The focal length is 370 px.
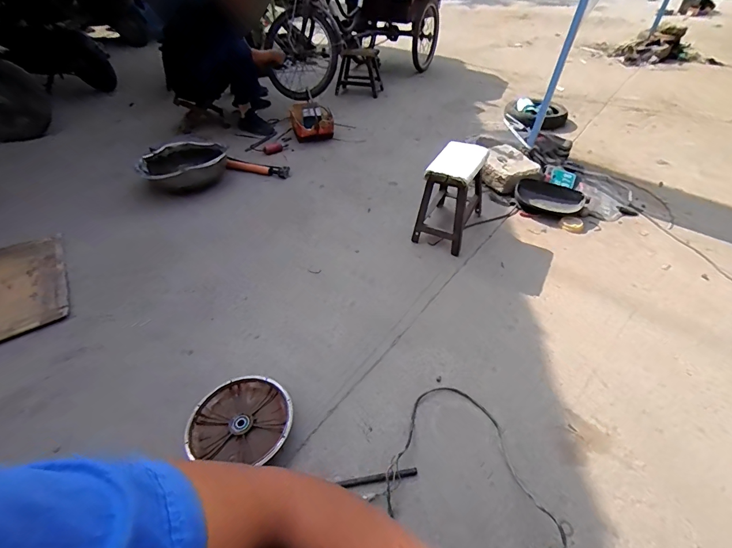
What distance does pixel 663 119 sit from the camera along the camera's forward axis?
1.795 metres

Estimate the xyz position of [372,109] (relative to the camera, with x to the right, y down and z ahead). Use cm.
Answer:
(3.9, -97.8, 216.9)

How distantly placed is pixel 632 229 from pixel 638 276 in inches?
9.08

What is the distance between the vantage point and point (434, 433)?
0.751m

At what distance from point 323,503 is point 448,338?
2.280ft

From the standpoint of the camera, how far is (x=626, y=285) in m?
1.036

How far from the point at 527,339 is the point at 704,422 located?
0.361 meters

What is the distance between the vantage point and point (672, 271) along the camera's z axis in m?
1.068

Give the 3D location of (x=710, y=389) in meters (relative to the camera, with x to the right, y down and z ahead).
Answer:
(0.747, 0.252, 0.792)

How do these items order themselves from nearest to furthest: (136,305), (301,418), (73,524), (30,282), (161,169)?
(73,524) → (301,418) → (136,305) → (30,282) → (161,169)

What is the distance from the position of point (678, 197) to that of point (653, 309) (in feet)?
2.122

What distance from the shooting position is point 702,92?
6.514 feet

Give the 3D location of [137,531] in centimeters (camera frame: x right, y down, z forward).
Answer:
(-12.1, 13.6, 19.3)

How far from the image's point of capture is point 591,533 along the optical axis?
0.627 meters

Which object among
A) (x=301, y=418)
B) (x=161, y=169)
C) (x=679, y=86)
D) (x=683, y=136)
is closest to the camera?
(x=301, y=418)

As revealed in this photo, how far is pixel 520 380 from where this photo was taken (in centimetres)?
83.7

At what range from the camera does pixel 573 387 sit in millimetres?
818

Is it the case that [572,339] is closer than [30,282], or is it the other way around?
[572,339]

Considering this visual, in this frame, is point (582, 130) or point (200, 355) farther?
point (582, 130)

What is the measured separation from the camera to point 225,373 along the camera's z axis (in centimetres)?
88.0

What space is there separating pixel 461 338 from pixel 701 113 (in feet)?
6.357

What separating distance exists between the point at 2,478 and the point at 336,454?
62.3 centimetres

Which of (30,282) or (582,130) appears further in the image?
(582,130)
